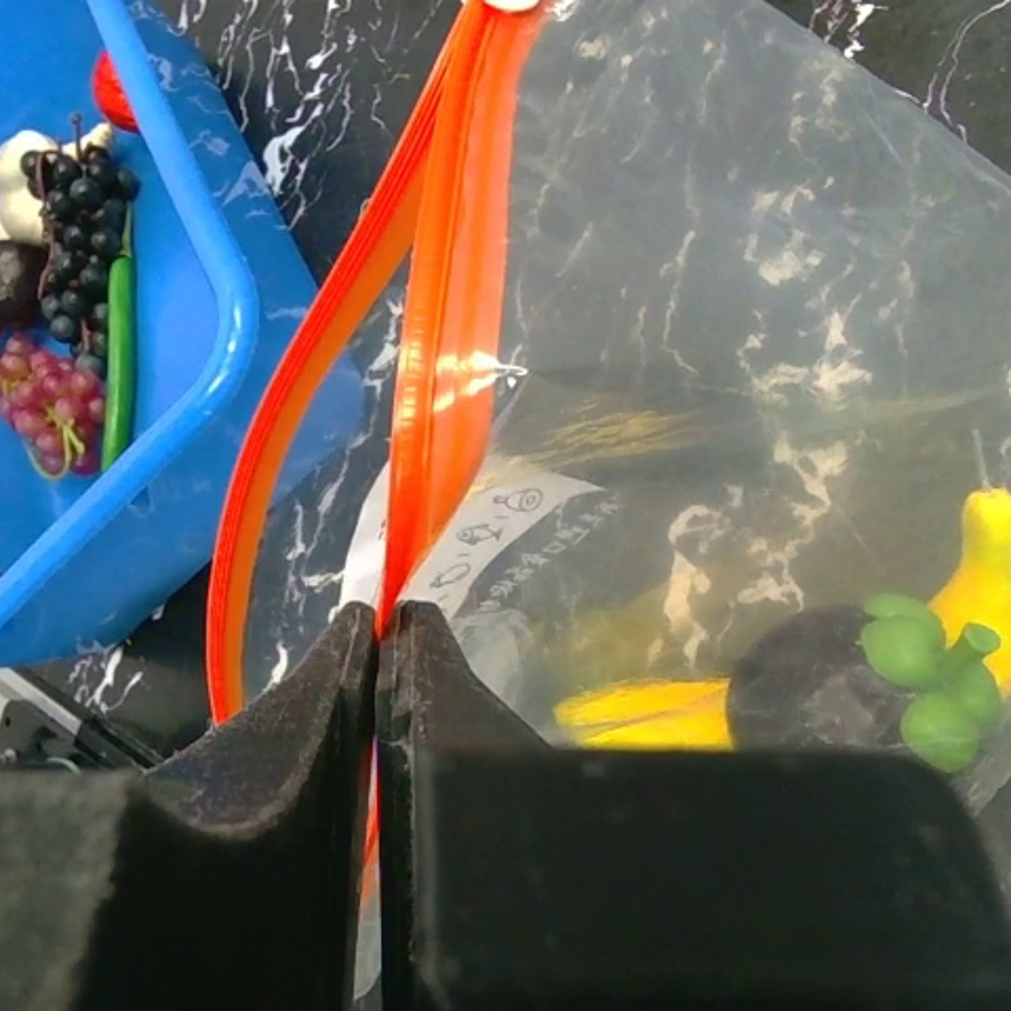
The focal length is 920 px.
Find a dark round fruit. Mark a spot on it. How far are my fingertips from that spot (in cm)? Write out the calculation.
Where the fingertips would meet: pixel (382, 620), depth ≈ 14.9 cm
Dark round fruit: pixel (7, 264), depth ≈ 60.0 cm
Forward = object depth - fingertip depth = 60.0 - 14.9 = 45.1 cm
Right of the fingertips ≈ -27.3 cm
Down from the fingertips ≈ -18.3 cm
Distance = √(forward² + right² + down²) = √(45.1² + (-27.3)² + (-18.3)²) = 55.8 cm
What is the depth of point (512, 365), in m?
0.42
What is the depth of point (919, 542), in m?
0.32
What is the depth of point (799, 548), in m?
0.34
